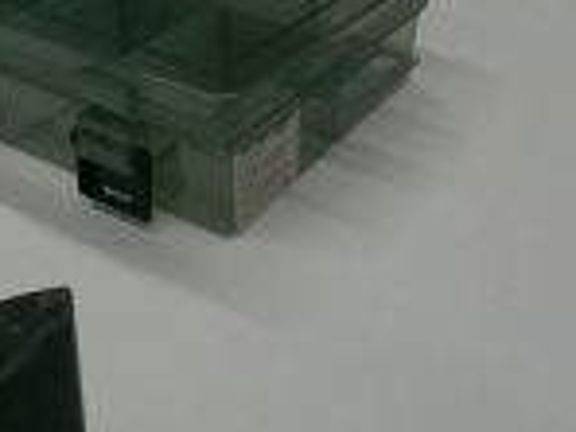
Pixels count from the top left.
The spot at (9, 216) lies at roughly 27.4cm from the camera.
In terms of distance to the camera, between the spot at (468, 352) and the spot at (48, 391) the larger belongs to the spot at (468, 352).
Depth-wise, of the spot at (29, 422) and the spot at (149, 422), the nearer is the spot at (29, 422).
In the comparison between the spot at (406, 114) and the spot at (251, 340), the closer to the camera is the spot at (251, 340).
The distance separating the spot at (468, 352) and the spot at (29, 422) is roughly 16.4cm.
